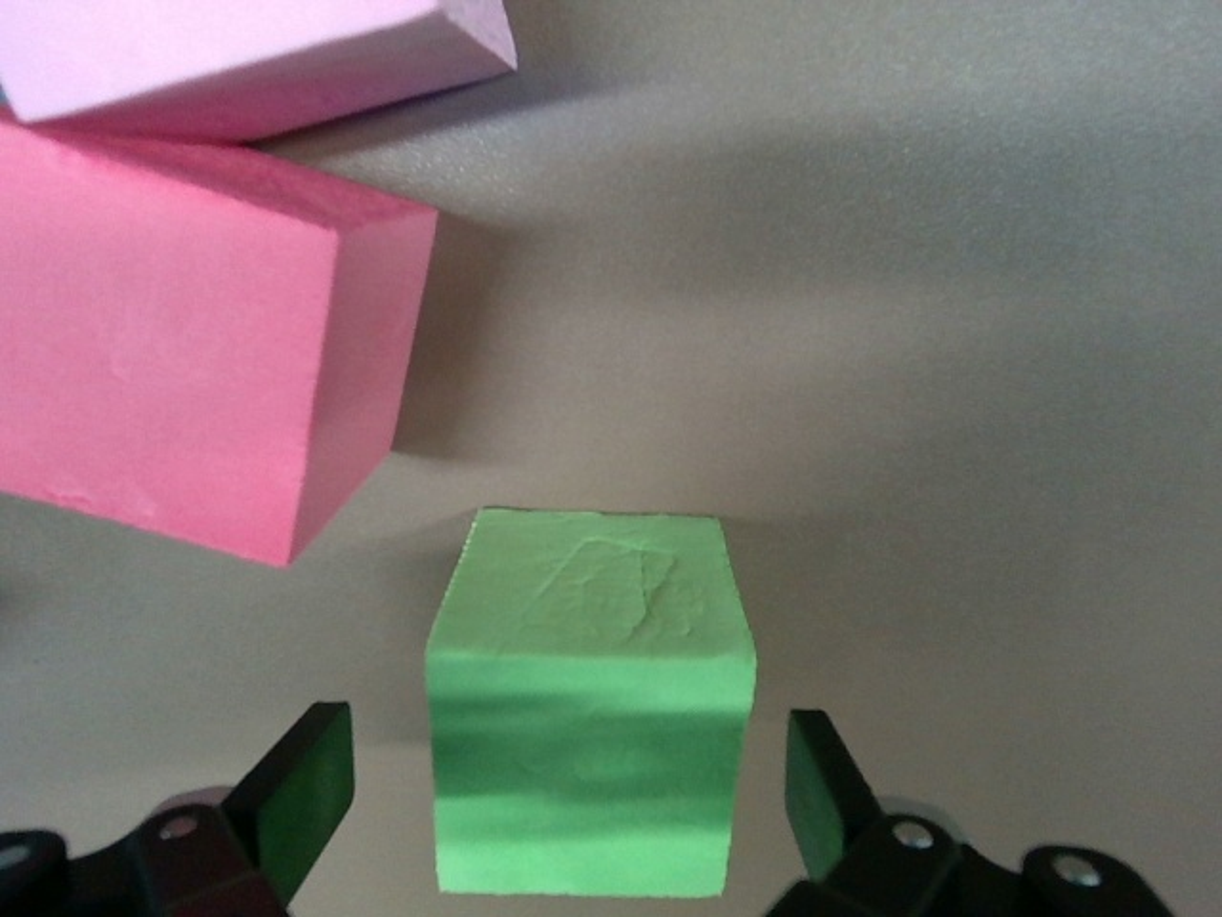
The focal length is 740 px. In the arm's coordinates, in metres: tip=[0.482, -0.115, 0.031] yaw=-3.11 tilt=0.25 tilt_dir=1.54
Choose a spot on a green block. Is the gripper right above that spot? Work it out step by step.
Green block: at (589, 707)
Spot straight below the gripper: (570, 746)
Offset right in the image ~ 0.006 m
Offset up in the image ~ 0.028 m
Image right, in the arm's axes = (cos(yaw), sin(yaw)) = (cos(-3.11), sin(-3.11)) = (-1.000, -0.032)
Image up, in the arm's axes = (-sin(yaw), cos(yaw)) = (0.032, -1.000)
Move = offset right * image right + offset up * image up = 0.006 * (-1.000, -0.032) + 0.028 * (0.032, -1.000) = (-0.005, -0.028) m
Goal = tip + move = (0.482, -0.115) + (-0.005, -0.028) = (0.477, -0.143) m
Distance to move = sqrt((-0.005)**2 + (-0.028)**2) = 0.028 m
Lined up (within 0.02 m)? 0.028 >= 0.02, so no
